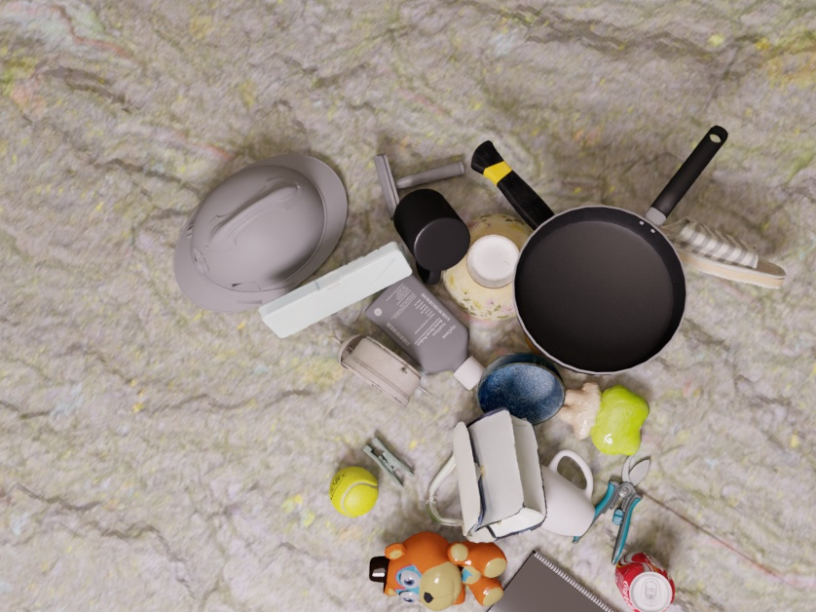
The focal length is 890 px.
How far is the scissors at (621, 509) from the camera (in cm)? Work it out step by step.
Edges: (649, 456), (613, 565)
Real span parallel to the image plane ~ 15.1 cm
Apparent span = sqrt((649 - 613)**2 + (565 - 456)**2) = 115 px
Depth = focal length * real span / apparent span = 890 * 15.1 / 115 = 116.9 cm
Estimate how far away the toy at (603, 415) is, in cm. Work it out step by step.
Edges: (557, 413), (649, 413)
Real span parallel to the image plane ~ 12.1 cm
Apparent span = 649 - 557 = 92 px
Depth = focal length * real span / apparent span = 890 * 12.1 / 92 = 117.1 cm
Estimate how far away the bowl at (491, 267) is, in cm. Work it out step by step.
Edges: (489, 214), (489, 322)
Real span parallel to the image plane ~ 14.3 cm
Apparent span = 322 - 214 = 108 px
Depth = focal length * real span / apparent span = 890 * 14.3 / 108 = 117.8 cm
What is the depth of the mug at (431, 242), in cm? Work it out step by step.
Edges: (403, 197), (455, 265)
Real span parallel to the image plane ~ 11.3 cm
Apparent span = sqrt((455 - 403)**2 + (265 - 197)**2) = 86 px
Depth = focal length * real span / apparent span = 890 * 11.3 / 86 = 116.9 cm
